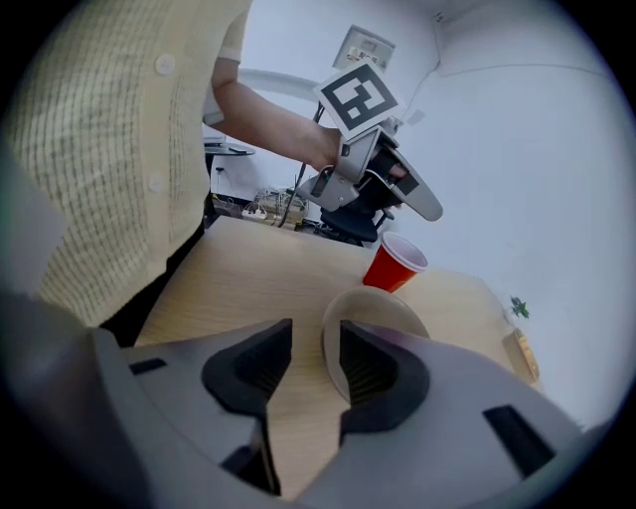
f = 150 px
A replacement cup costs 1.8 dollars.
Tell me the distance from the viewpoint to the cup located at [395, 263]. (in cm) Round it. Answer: 17 cm
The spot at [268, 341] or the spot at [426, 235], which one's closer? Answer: the spot at [268, 341]
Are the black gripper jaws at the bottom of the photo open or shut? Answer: Open
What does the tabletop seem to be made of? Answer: The tabletop seems to be made of light-coloured wood.
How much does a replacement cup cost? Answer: A replacement cup costs 1.8 dollars.
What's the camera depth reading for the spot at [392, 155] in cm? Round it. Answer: 12 cm
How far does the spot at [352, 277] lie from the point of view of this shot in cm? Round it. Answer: 23 cm
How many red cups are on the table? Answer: There is one red cup on the table.
